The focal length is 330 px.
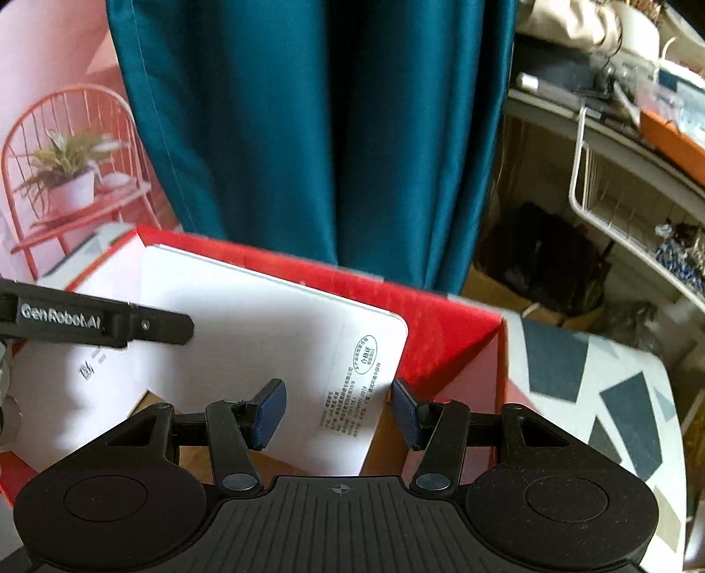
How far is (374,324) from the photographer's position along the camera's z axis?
14.2 cm

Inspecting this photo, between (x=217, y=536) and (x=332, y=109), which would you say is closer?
(x=217, y=536)

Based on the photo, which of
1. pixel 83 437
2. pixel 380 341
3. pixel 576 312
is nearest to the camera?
pixel 380 341

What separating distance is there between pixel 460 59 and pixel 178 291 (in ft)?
0.992

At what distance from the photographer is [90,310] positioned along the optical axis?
0.096 meters

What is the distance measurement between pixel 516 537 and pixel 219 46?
0.351 m

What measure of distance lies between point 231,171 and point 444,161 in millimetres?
239

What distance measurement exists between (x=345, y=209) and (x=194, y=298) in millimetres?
253

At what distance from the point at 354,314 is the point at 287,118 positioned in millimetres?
227

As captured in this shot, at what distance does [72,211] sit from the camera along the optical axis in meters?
0.633

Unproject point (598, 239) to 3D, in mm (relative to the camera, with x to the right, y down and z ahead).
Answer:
(638, -170, 606)

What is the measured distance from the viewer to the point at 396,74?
235 mm

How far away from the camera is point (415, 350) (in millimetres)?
216

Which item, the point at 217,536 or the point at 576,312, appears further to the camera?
the point at 576,312

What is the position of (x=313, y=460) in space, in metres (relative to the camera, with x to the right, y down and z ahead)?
(-0.012, 0.076, 0.153)

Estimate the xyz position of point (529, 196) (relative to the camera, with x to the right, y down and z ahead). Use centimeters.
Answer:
(46.1, -26.9, 66.1)

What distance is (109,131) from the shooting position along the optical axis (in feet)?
1.928

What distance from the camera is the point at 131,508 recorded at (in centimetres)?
4.2

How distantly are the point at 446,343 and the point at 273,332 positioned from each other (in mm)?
112

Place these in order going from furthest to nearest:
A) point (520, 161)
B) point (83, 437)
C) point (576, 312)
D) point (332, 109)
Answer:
point (520, 161), point (576, 312), point (332, 109), point (83, 437)

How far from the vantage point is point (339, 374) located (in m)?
0.147

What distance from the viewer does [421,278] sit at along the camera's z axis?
403mm

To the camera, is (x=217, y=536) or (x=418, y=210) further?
(x=418, y=210)
